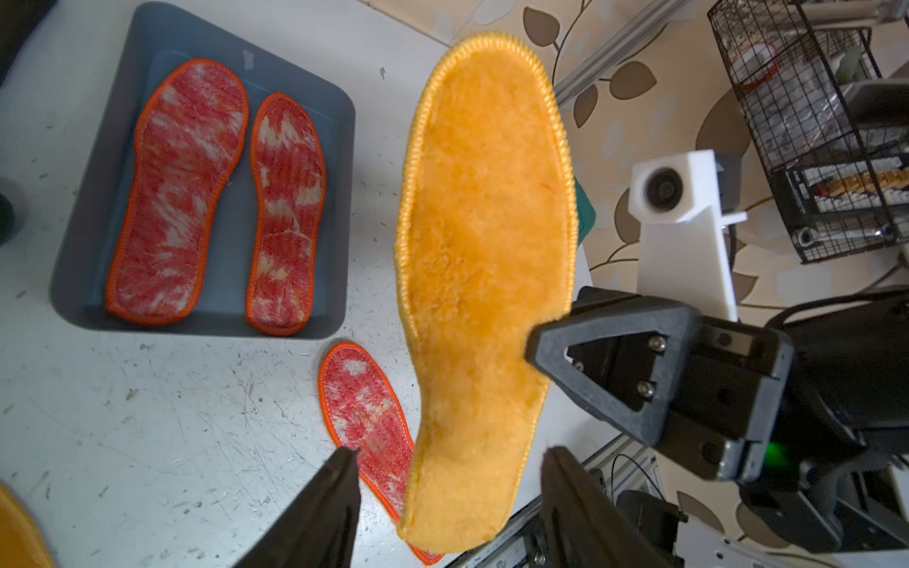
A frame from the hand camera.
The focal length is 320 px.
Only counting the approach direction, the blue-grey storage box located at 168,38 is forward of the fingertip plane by 0.294 m.
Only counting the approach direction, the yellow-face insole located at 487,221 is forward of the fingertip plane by 0.063 m.
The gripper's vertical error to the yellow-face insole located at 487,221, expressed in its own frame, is 0.051 m up.
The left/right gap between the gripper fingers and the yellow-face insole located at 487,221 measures 0.014 m right.
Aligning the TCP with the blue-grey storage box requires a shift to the left.
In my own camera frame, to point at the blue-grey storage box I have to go up.
